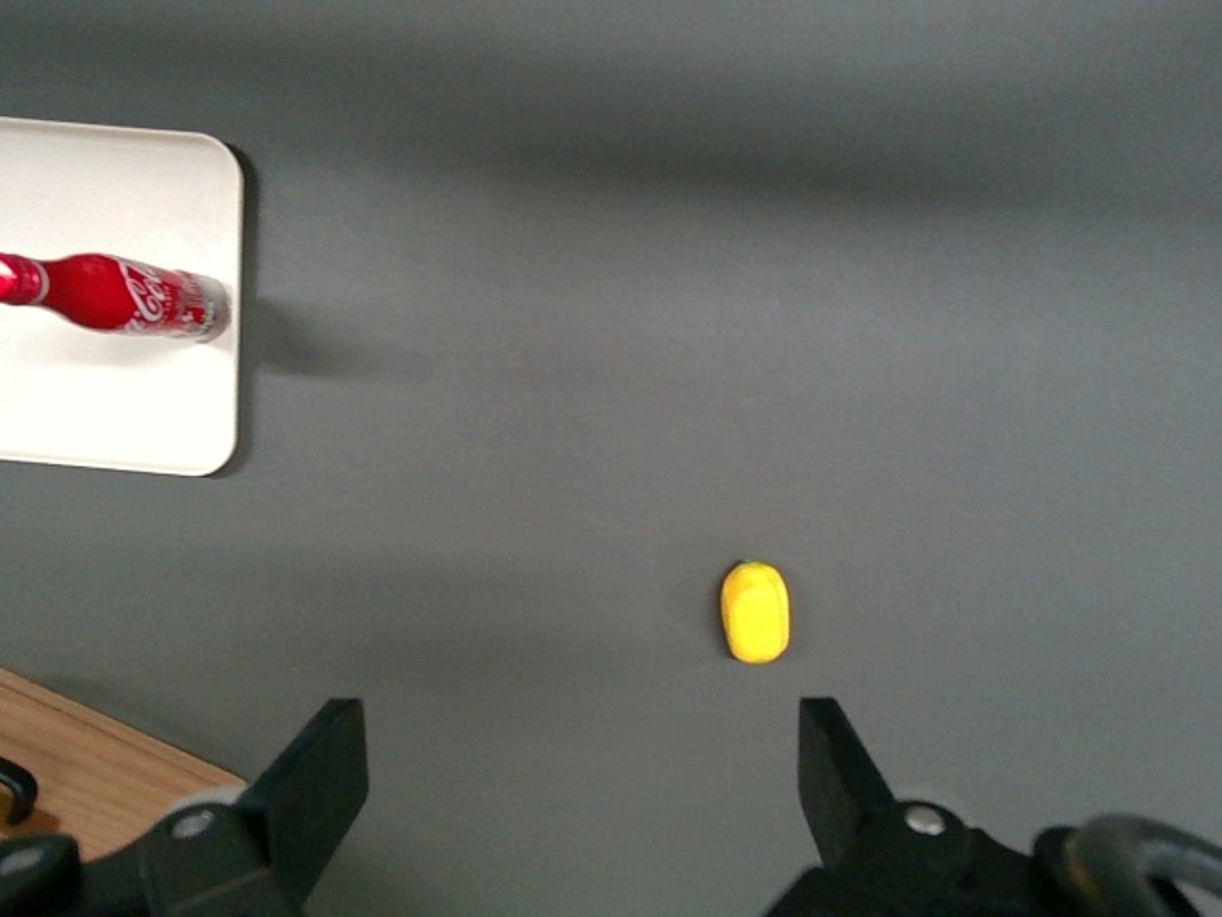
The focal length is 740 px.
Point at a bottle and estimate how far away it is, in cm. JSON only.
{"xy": [126, 298], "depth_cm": 46.6}
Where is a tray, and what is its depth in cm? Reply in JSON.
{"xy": [113, 402], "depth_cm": 58.9}
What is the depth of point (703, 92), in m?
0.554
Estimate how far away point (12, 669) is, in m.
0.616
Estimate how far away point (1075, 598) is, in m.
0.592
